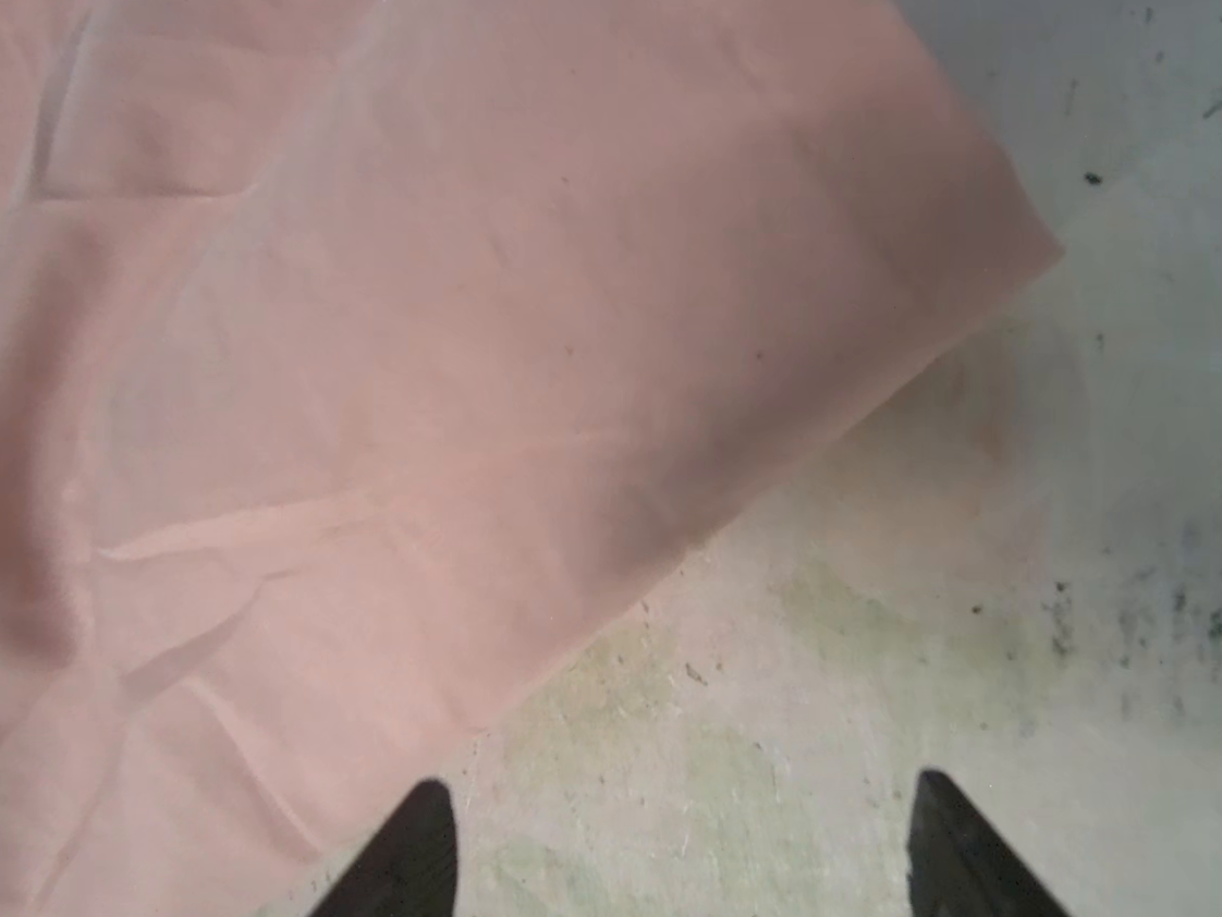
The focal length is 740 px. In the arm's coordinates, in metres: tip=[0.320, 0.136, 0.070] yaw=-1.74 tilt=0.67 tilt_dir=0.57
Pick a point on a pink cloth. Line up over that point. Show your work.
Pink cloth: pixel (337, 184)
Spot straight below the gripper: (800, 660)
Offset right in the image ≈ -0.095 m
Offset up in the image ≈ 0.093 m
Image right, in the arm's axes = (cos(yaw), sin(yaw)) = (cos(-1.74), sin(-1.74)) = (-0.168, -0.986)
Image up, in the arm's axes = (-sin(yaw), cos(yaw)) = (0.986, -0.168)
Move = offset right × image right + offset up × image up = -0.095 × (-0.168, -0.986) + 0.093 × (0.986, -0.168) = (0.108, 0.078) m
Target = tip + move = (0.320, 0.136) + (0.108, 0.078) = (0.428, 0.214) m
Length of the move = √(0.108² + 0.078²) = 0.133 m
Lined up already (within 0.02 m)? 0.133 ≥ 0.02, so no
